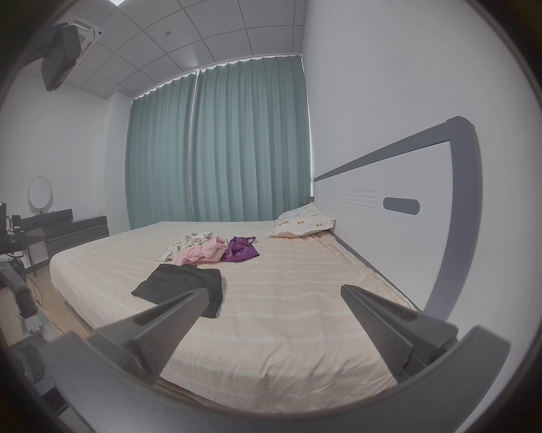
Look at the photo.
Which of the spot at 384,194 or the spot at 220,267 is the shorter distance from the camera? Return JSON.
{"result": "spot at 384,194"}

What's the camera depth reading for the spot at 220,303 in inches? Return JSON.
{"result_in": 14.5}

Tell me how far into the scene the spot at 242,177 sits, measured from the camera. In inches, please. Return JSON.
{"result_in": 75.6}

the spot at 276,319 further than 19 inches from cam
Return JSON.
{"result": false}

